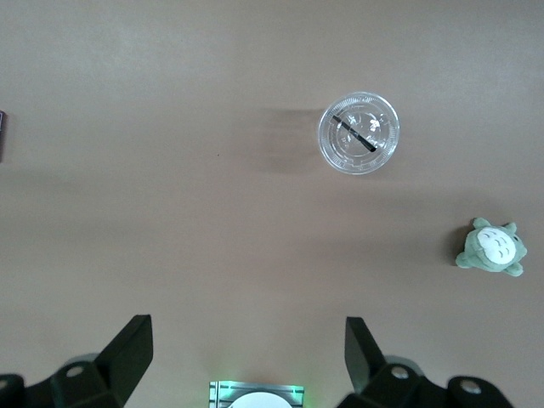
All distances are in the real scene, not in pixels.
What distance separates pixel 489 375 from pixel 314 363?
14.37 inches

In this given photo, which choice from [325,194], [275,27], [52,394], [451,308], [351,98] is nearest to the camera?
[52,394]

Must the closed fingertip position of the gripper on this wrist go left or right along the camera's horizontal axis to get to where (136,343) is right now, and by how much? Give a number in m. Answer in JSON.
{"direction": "left", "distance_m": 0.045}

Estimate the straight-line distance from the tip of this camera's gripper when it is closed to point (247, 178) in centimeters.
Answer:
40.6

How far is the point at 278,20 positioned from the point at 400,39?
18.8 centimetres

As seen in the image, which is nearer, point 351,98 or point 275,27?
point 351,98

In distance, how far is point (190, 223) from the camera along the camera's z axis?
0.576 meters

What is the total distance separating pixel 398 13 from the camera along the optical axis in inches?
19.13

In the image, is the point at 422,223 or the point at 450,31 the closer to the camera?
the point at 450,31

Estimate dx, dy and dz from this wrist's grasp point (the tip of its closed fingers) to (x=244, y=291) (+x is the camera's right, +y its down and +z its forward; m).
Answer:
(-0.045, 0.103, 0.453)

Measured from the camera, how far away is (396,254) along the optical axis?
598mm

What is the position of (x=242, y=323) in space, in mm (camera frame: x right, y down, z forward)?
(-61, 229, 637)

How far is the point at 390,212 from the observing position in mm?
574

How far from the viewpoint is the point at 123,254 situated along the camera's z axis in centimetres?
59.3

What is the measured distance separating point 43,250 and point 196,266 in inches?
10.91

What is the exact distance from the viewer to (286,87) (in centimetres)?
51.4

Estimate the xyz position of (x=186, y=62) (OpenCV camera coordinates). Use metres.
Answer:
(-0.134, -0.219, 0.502)

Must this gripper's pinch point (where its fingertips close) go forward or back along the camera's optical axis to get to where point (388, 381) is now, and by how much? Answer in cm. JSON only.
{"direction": "back", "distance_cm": 6.3}

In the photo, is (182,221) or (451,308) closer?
(182,221)

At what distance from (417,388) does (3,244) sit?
0.718m

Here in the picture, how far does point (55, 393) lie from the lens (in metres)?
0.097

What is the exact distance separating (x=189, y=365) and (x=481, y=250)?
23.10 inches

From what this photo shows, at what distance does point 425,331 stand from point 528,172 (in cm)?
34.6

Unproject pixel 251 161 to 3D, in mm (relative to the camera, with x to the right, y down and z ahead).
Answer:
(-38, -72, 546)

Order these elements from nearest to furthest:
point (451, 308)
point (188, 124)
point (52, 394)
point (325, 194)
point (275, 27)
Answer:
point (52, 394) < point (275, 27) < point (188, 124) < point (325, 194) < point (451, 308)

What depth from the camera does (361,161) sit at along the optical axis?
40.6cm

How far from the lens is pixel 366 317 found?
2.085 feet
